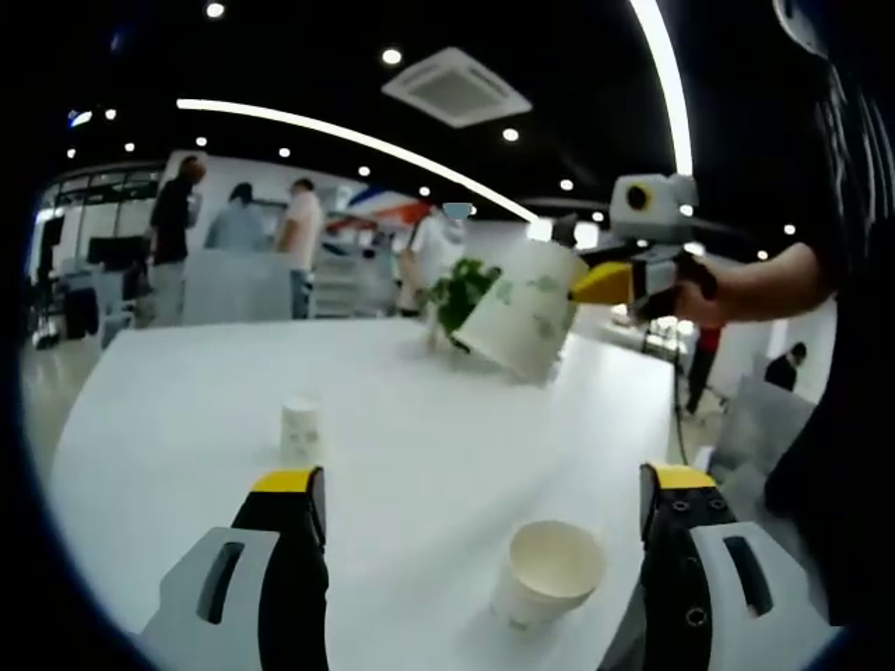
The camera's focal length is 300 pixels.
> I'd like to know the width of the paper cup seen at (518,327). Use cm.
Approx. 5.5 cm.
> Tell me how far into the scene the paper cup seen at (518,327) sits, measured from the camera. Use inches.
Approx. 6.8 in.
